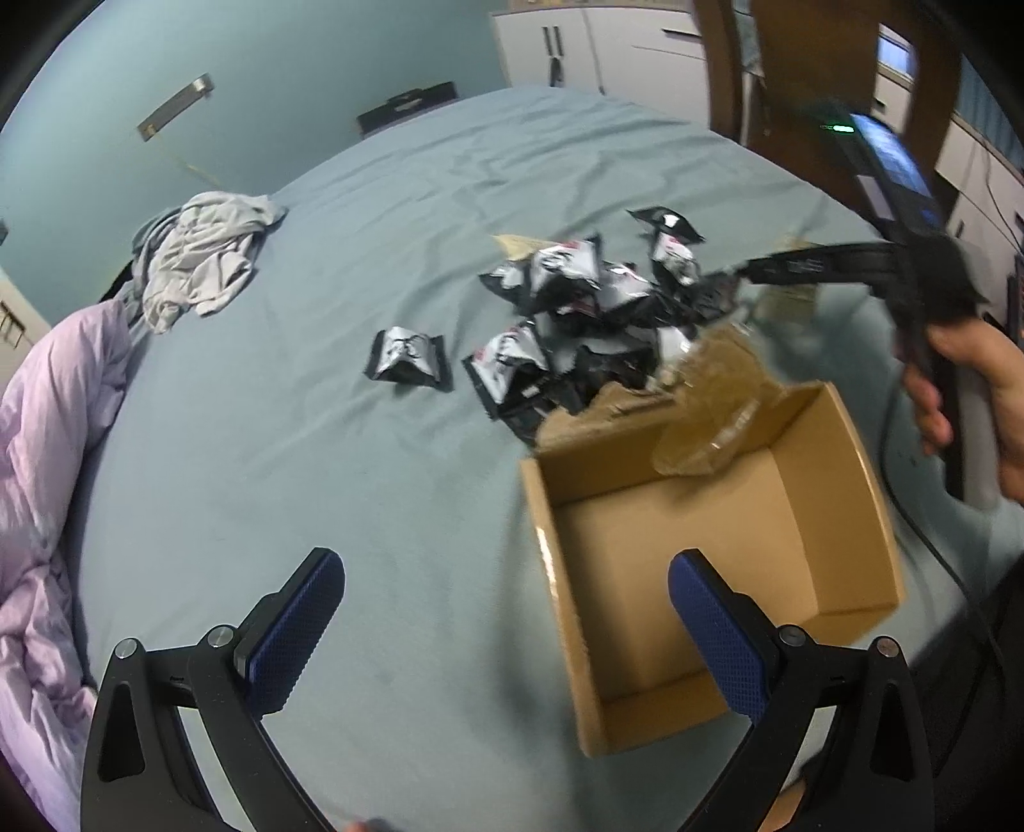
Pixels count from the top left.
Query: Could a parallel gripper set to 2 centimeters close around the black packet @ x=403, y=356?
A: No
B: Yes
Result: A
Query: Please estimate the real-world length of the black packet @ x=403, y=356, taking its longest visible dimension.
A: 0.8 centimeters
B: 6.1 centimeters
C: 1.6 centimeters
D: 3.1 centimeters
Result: B
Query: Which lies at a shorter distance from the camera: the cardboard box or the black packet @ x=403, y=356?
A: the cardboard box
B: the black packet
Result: A
